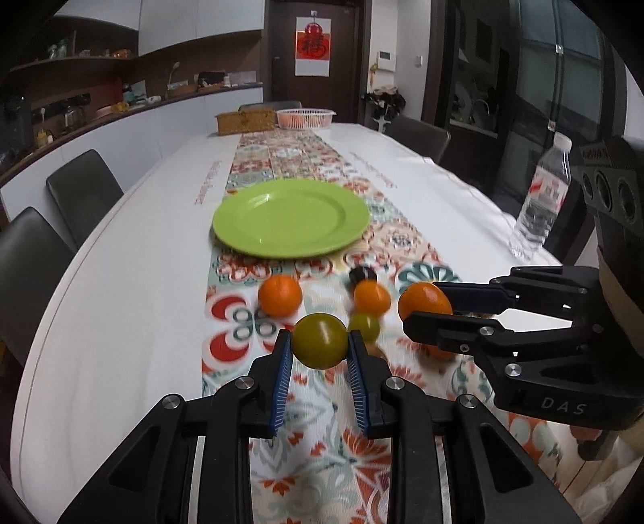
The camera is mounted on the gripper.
A string stretched from the spot at (x=249, y=360) to the white basket seen at (x=305, y=118) would measure 1.00 m.
From where the picture was taken, the green plate seen at (x=290, y=218) is about 0.34 m away.
The spot at (x=394, y=134) lies at roughly 0.85 m from the camera.
Measured from the camera, the small green-yellow fruit seen at (x=319, y=341) is 0.11 m away.
Compared with the spot at (x=442, y=152), the spot at (x=387, y=102) is farther from the lens by 1.07 m.
In this image, the depth of the wicker box seen at (x=245, y=121) is roughly 0.86 m.
The white basket seen at (x=305, y=118) has a depth from the camera of 0.88 m.
